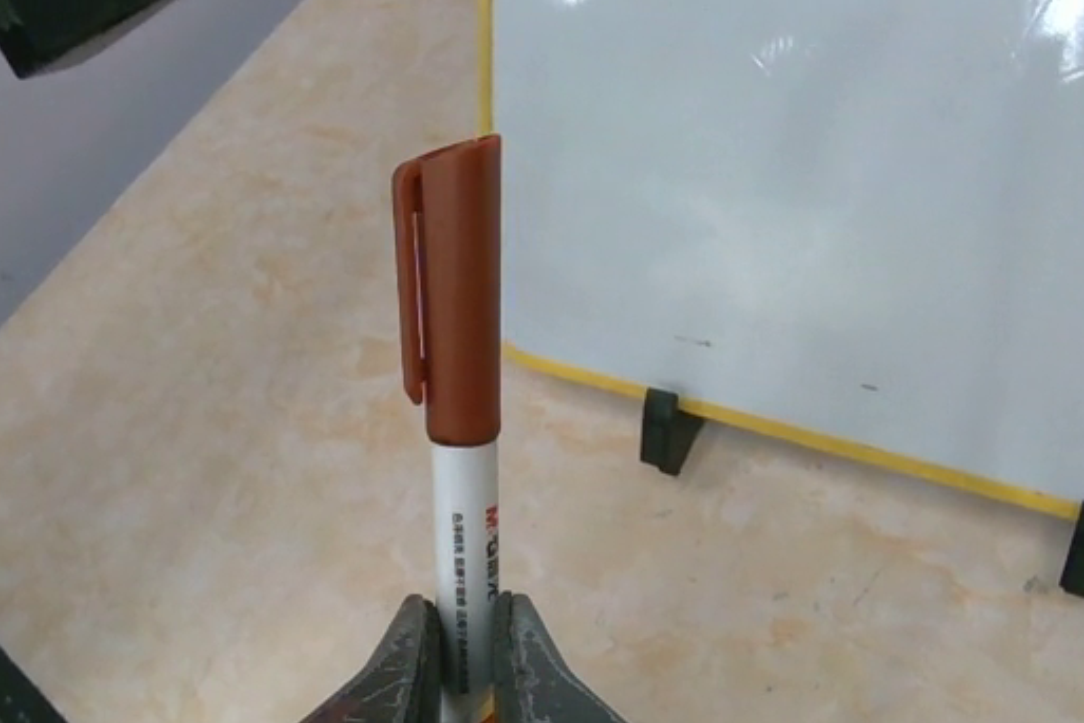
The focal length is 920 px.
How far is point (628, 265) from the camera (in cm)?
36.2
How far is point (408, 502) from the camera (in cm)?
43.7
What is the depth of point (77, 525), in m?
0.517
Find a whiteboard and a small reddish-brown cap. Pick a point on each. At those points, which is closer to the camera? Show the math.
Whiteboard: pixel (968, 220), depth ~ 28.4 cm
Small reddish-brown cap: pixel (444, 184), depth ~ 11.9 cm
Comparison: 11.9 < 28.4
Answer: small reddish-brown cap
